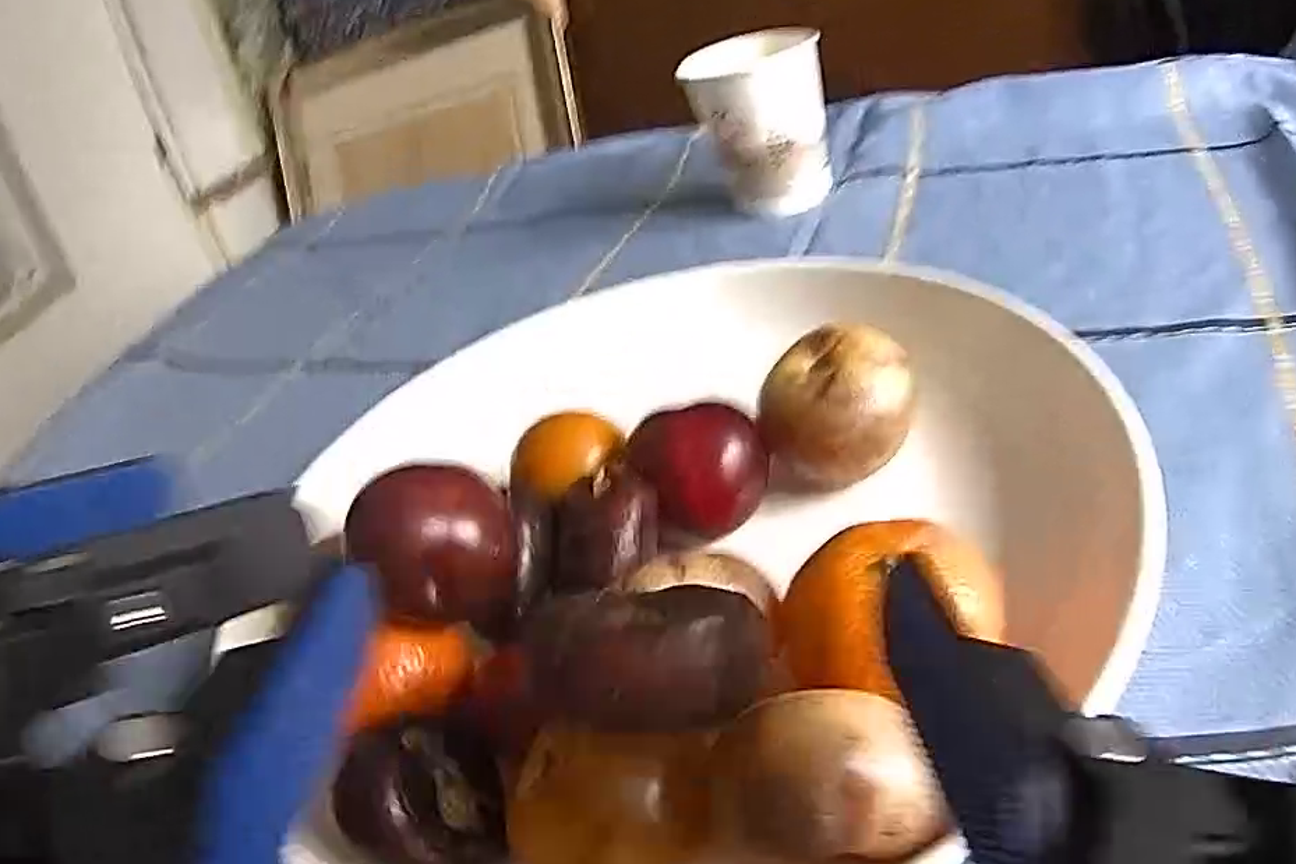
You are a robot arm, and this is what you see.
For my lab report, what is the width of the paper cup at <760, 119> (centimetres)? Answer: 6 centimetres.
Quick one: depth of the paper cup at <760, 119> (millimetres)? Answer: 411 millimetres.
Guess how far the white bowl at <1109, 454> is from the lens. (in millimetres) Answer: 185 millimetres.
